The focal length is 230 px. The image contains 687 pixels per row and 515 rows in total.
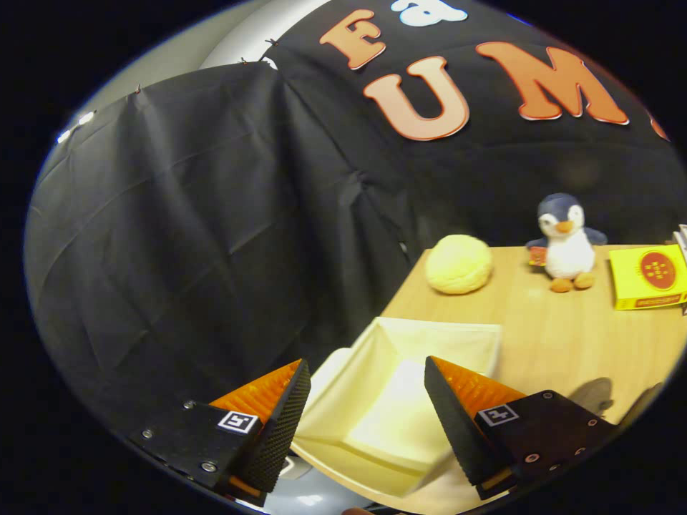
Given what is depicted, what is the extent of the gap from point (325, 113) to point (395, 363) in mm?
970

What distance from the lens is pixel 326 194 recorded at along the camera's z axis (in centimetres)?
85.5

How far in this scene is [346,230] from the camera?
2.912ft

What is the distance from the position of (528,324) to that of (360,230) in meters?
0.715

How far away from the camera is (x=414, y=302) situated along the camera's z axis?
582 millimetres

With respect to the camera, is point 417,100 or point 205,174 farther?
point 205,174

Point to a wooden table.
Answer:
[564,336]

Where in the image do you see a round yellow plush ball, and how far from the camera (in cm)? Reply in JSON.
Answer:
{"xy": [459, 264], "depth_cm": 48.8}

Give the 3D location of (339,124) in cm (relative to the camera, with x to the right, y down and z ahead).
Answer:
(-2.8, -59.0, 77.5)

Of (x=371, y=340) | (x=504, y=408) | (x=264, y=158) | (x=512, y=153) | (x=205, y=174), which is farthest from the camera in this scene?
(x=264, y=158)

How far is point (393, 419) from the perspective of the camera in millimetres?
305

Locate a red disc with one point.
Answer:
(650, 277)

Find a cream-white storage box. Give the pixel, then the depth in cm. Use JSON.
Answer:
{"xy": [357, 361], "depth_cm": 31.5}

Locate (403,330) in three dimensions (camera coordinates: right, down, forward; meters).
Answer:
(0.092, 0.131, 0.344)

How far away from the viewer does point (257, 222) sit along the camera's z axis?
73.3 centimetres

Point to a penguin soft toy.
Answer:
(567, 243)

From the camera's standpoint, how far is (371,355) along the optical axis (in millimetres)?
338

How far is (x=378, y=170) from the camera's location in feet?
2.763

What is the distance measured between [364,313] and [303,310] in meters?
0.289

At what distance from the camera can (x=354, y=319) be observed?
0.985 metres

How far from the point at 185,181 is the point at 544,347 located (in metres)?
1.019

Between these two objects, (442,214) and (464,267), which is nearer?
(464,267)
